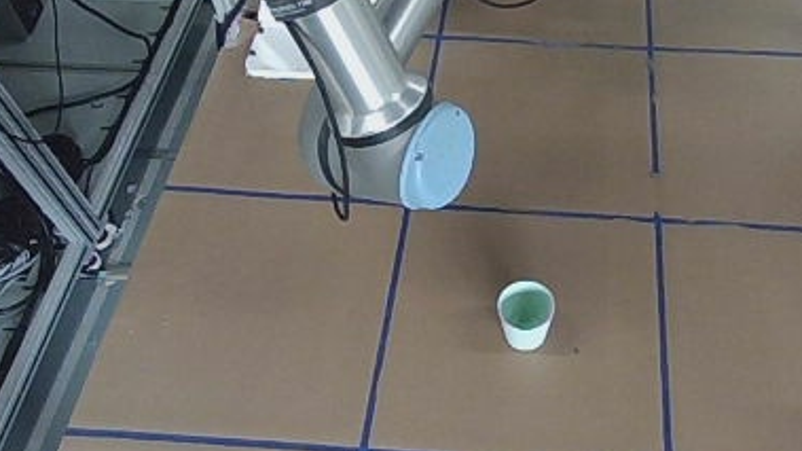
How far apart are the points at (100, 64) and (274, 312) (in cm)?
175.3
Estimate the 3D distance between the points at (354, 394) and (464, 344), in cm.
16.7
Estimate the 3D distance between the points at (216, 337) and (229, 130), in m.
0.403
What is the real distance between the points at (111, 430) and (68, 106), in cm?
164.7
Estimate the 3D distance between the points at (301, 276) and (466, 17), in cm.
63.1
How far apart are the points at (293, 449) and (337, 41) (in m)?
0.551
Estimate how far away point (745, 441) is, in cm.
103.0
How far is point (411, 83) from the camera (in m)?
0.815
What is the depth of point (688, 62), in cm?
144.4
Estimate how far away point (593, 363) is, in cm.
109.6
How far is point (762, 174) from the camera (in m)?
1.296
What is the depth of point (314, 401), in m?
1.062
